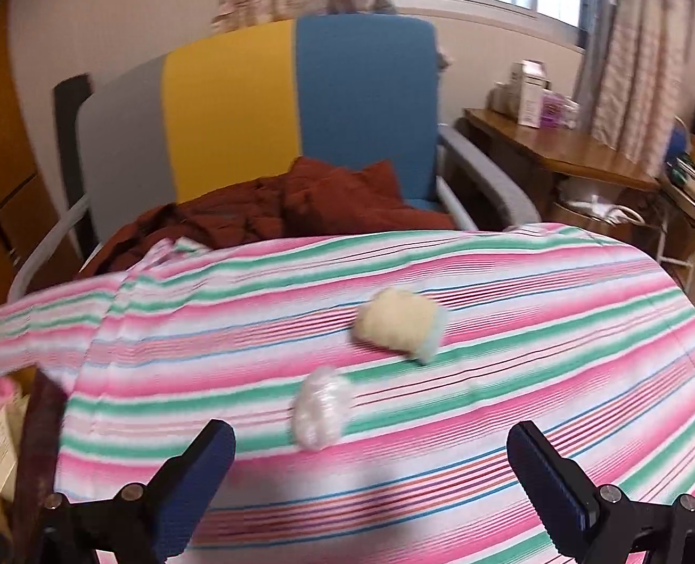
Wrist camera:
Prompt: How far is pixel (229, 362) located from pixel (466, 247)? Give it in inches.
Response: 12.0 in

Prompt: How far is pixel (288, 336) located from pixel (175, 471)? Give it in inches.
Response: 9.7 in

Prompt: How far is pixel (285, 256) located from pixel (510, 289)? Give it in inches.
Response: 10.8 in

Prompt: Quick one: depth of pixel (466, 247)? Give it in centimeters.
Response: 39.2 cm

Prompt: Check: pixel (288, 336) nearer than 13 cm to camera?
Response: Nope

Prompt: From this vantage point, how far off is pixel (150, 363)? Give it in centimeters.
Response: 29.6 cm

